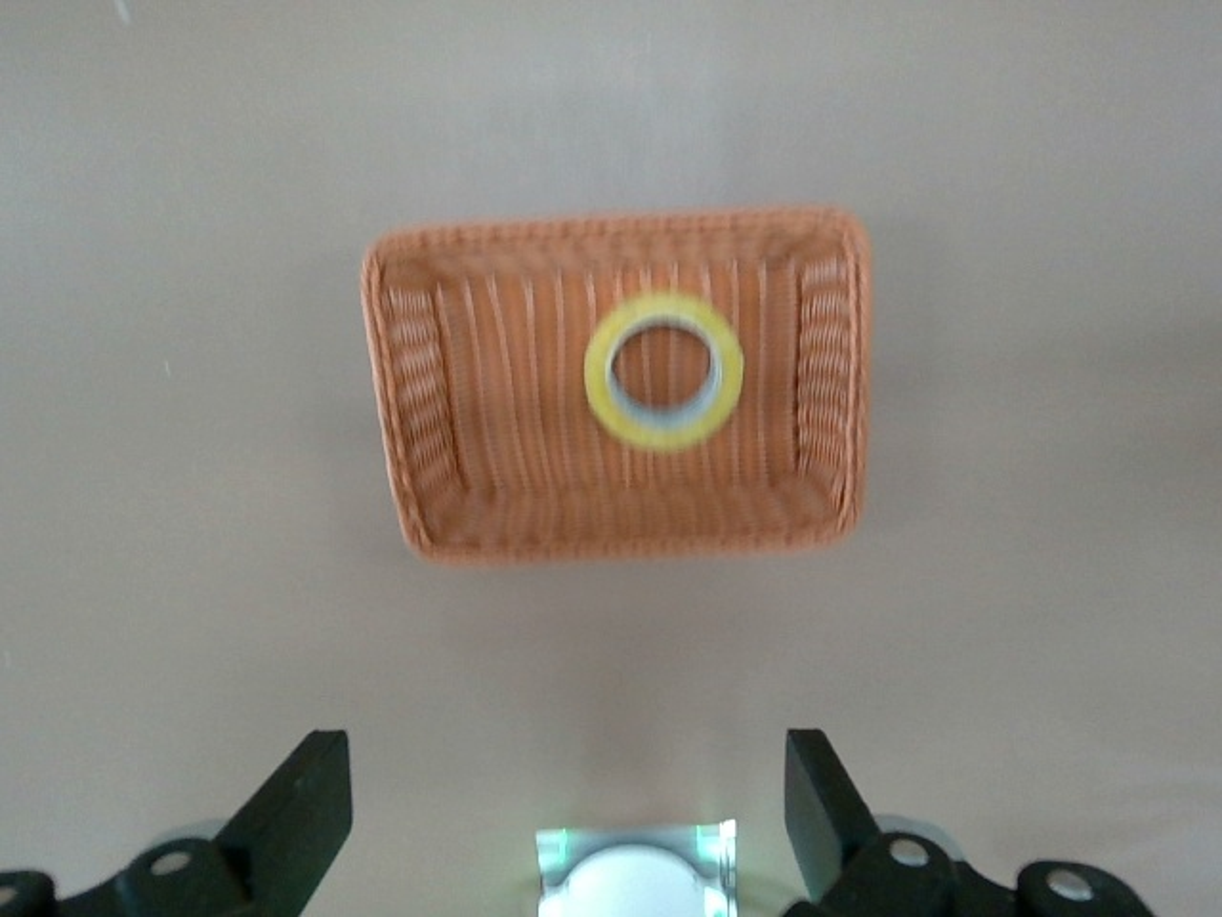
How wide is the tape @ (638, 425), so I know how far to open the claw? Tell me briefly. The width across the tape @ (638, 425) works out to 116 millimeters.
What is the distance between the camera and the brown basket @ (482, 314)? Answer in a sentence. Along the camera's viewing axis, the brown basket @ (482, 314) is 558 millimeters out.
how wide the brown basket @ (482, 314) is? Tell me briefly. Edge to edge, the brown basket @ (482, 314) spans 238 millimeters.
Tell me the distance between the camera and the tape @ (638, 425). Answer in a sentence. In this image, the depth of the tape @ (638, 425) is roughly 565 millimeters.
how long the brown basket @ (482, 314) in real life
Answer in a sentence. The longest side of the brown basket @ (482, 314) is approximately 336 millimeters.
